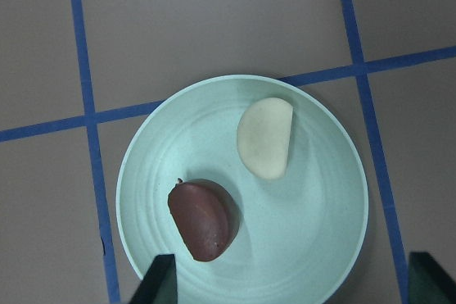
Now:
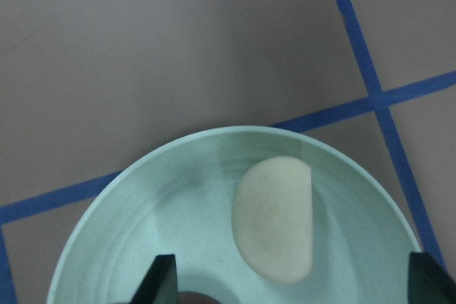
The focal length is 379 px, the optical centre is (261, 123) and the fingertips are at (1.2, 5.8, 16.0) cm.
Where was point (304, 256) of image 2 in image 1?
[280, 162]
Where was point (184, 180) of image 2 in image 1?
[211, 109]
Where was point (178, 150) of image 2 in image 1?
[207, 87]
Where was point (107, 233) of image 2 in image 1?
[159, 136]
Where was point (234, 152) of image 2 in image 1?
[246, 93]
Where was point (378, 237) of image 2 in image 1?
[340, 165]
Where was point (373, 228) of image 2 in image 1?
[338, 158]
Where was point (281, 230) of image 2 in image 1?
[267, 144]
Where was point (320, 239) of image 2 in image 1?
[301, 161]
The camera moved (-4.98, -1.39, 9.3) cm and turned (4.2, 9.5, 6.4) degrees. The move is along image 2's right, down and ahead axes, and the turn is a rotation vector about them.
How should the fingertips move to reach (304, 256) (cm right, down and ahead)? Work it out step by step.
In image 1: (280, 162)
Lens distortion: small
Without the rotation = (280, 162) rotated by (-4.2, -9.5, -6.4) degrees = (223, 192)
Disparity in x = 223 - 304 = -81 px
Pixels from centre = 223 - 261 = -38 px
Depth = (focal length · move right - pixels from centre · move ahead) / disparity = (379 · (-4.98) - (-38) · 9.3) / (-81) = (-1887.42 - (-353.4)) / (-81) = -1534.02 / (-81) = 18.9 cm
Right of the camera = (x - centre x) · depth / focal length = (304 - 261) · 18.9 / 379 = 2.1 cm
Down from the camera = (y - centre y) · depth / focal length = (256 - 123) · 18.9 / 379 = 6.6 cm
Offset = (right, down, depth) - fingertips = (2.1, 6.6, 18.9) - (1.2, 5.8, 16.0) = (0.9, 0.8, 2.9) cm
If I closed now, would that point be between the fingertips? no
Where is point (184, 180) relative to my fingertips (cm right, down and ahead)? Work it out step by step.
In image 1: (211, 109)
Lens distortion: small
Without the rotation = (211, 109) rotated by (-4.2, -9.5, -6.4) degrees = (145, 146)
Disparity in x = 145 - 184 = -39 px
Pixels from centre = 145 - 261 = -116 px
Depth = (focal length · move right - pixels from centre · move ahead) / disparity = (379 · (-4.98) - (-116) · 9.3) / (-39) = (-1887.42 - (-1078.8)) / (-39) = -808.62 / (-39) = 20.7 cm
Right of the camera = (x - centre x) · depth / focal length = (184 - 261) · 20.7 / 379 = -4.2 cm
Down from the camera = (y - centre y) · depth / focal length = (180 - 123) · 20.7 / 379 = 3.1 cm
Offset = (right, down, depth) - fingertips = (-4.2, 3.1, 20.7) - (1.2, 5.8, 16.0) = (-5.4, -2.7, 4.7) cm
If I closed now, would that point be between the fingertips? no
